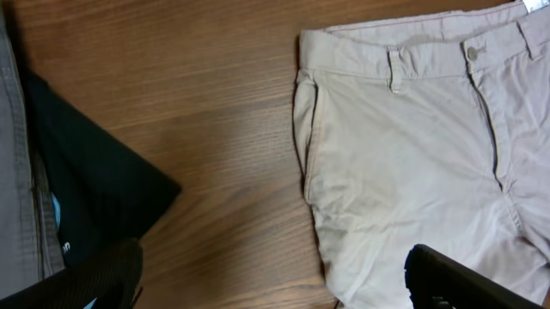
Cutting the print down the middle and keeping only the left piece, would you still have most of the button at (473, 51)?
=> no
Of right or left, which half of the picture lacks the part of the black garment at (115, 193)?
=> right
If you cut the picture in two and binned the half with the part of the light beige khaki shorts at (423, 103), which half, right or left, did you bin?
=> right
